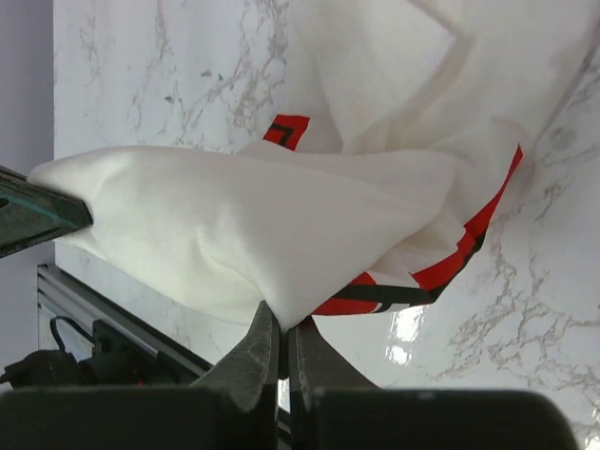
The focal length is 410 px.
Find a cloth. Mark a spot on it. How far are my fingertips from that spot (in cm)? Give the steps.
Where the fingertips would meet: pixel (285, 311), depth ≈ 14.9 cm
Cloth: pixel (488, 78), depth ≈ 25.7 cm
Ahead = object depth − fingertip depth = 25.7 − 14.9 = 10.8 cm
Right of the fingertips ≈ 12.6 cm
Down from the fingertips ≈ -13.1 cm
Distance = √(ahead² + right² + down²) = √(10.8² + 12.6² + (-13.1)²) = 21.1 cm
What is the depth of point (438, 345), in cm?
30.4
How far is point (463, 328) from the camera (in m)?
0.291
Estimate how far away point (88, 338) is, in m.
0.646
